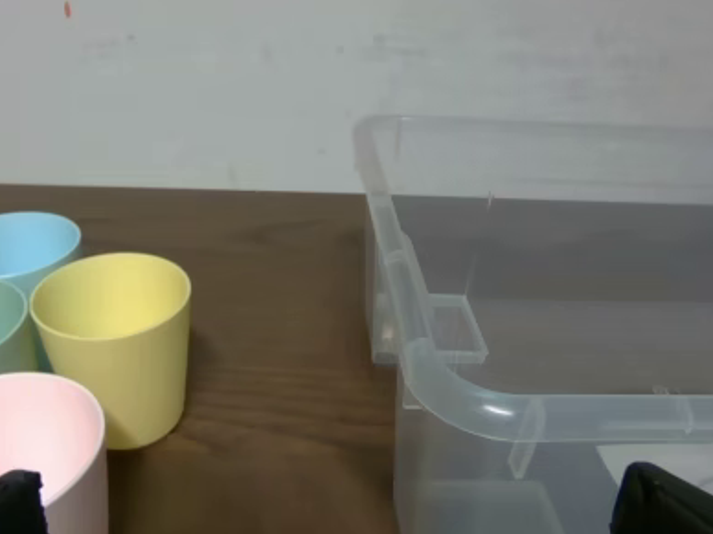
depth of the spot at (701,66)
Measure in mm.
Close to 562 mm.
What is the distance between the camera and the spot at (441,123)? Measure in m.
Close to 0.384 m.
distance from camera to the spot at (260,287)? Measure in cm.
45.4 cm, roughly.
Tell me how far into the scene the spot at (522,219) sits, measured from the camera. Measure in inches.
It's about 16.8 in away.
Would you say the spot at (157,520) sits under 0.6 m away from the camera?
yes
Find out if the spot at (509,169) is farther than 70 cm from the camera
no
